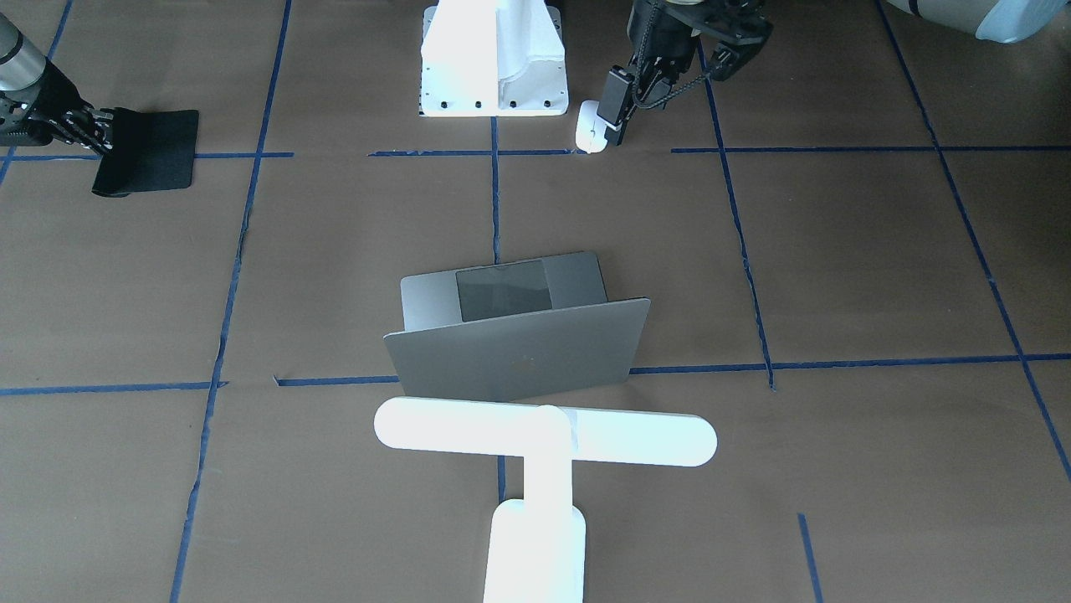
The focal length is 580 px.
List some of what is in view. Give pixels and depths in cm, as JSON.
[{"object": "grey laptop", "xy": [536, 328], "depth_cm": 66.5}, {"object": "white desk lamp", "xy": [536, 546], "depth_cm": 42.2}]
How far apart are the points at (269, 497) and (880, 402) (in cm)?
86.4
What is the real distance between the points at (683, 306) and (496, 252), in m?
0.30
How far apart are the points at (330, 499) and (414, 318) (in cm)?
26.8
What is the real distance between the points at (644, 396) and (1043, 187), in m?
0.83
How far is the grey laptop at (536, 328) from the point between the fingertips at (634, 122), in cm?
27.7
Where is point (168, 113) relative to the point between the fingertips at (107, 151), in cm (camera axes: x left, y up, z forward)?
-5.7, 8.3, 6.6
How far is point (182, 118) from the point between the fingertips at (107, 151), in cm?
12.8
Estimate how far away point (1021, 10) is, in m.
0.66
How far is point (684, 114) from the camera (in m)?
1.06
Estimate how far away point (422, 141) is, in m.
1.01
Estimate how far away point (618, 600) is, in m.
0.72
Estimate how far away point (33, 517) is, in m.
0.73
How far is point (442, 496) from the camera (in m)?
0.77
